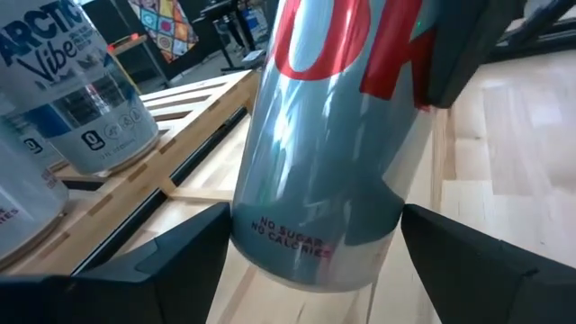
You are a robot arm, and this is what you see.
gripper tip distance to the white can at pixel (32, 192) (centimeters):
13.4
